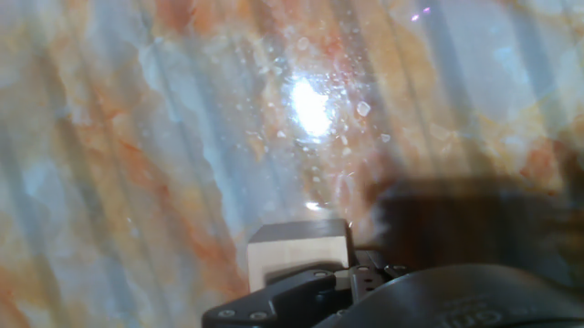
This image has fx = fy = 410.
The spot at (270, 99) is 0 centimeters above the work surface.
